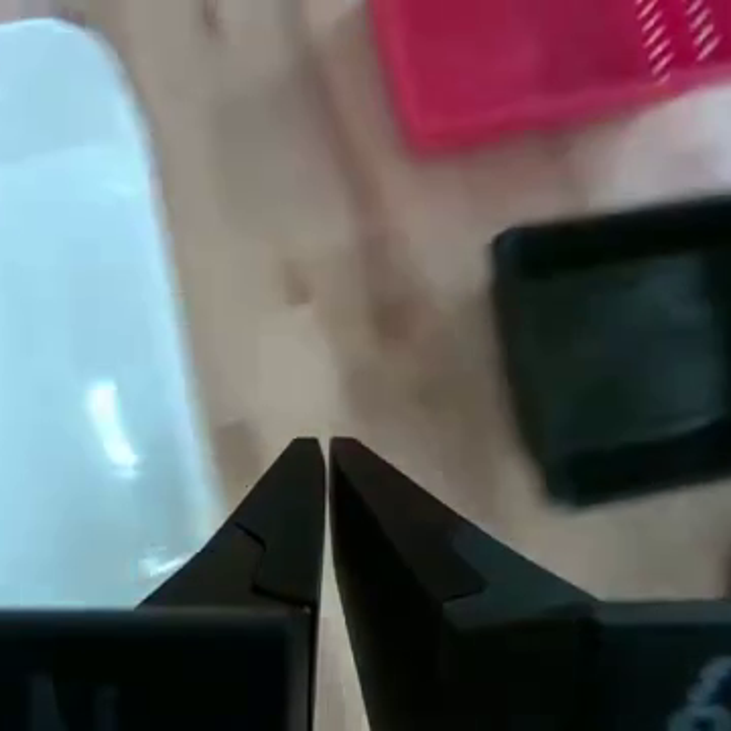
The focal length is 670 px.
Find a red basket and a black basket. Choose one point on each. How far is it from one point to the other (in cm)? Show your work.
Red basket: at (504, 68), depth ≈ 32.9 cm
Black basket: at (693, 313), depth ≈ 30.7 cm
Gap in the image plane ≈ 14.8 cm
Depth gap = 32.9 - 30.7 = 2.2 cm
Total distance = √(gap in the image plane² + depth gap²) = √(14.8² + 2.2²) = 15.0 cm
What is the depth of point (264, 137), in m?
0.325
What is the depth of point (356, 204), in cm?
32.4
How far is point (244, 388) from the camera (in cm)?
31.5
